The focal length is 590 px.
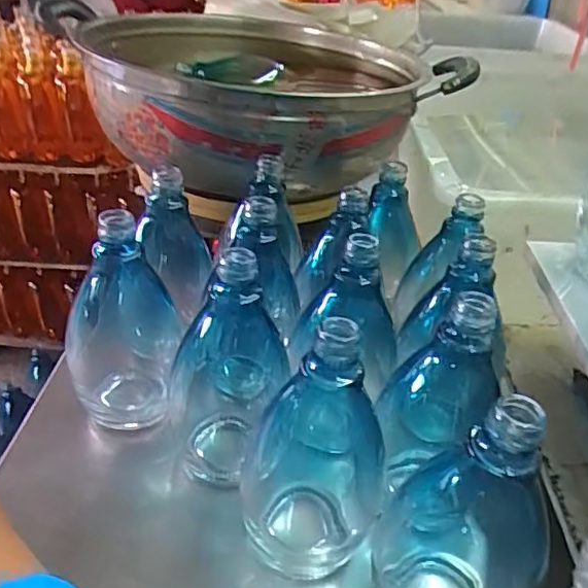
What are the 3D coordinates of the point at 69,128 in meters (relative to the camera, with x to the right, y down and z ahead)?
(-0.436, -0.322, 1.140)

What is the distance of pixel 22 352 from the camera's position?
4.661ft

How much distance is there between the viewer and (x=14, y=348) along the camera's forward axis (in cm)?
140.8

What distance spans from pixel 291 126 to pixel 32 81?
2.869 feet

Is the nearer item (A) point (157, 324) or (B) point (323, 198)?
(A) point (157, 324)

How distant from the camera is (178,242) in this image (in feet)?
1.425

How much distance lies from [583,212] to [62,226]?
3.456 feet

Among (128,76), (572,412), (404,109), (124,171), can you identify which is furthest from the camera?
(124,171)

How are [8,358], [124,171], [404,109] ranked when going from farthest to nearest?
[8,358]
[124,171]
[404,109]

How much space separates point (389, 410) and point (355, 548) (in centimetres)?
8.9

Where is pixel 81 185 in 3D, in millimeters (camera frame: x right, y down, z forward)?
(-422, -215, 1165)

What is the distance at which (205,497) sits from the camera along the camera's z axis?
0.352 metres

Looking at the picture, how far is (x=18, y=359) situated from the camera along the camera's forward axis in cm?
142.3

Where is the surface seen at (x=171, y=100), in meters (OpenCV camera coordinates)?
(-0.097, -0.153, 0.466)

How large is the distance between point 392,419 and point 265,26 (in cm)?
56.6

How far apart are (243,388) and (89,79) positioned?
306mm

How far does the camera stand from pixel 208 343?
0.424m

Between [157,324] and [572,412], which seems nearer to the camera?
[572,412]

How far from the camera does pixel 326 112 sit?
476 mm

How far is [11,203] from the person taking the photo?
47.61 inches

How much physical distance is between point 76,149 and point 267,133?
0.788 meters

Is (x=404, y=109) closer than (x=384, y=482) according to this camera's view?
No

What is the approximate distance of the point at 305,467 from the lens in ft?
1.237
